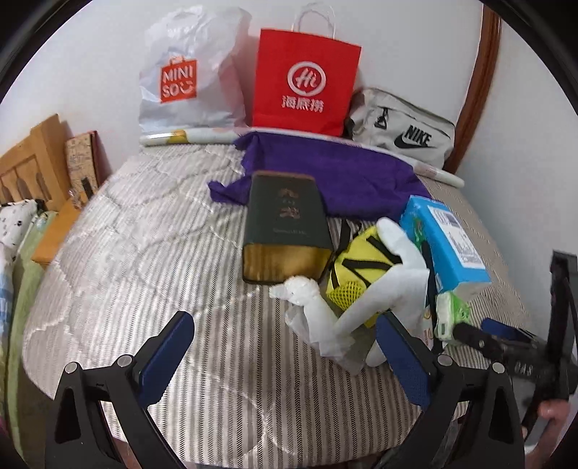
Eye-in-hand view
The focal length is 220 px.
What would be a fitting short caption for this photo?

Gripper above assorted household items

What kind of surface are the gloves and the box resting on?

A striped fabric surface

please estimate depth for the purple cloth at (x=347, y=173)
Tell me briefly.

About 391 mm.

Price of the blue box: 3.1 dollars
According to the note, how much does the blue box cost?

The blue box costs 3.1 dollars.

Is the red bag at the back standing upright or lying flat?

Standing upright

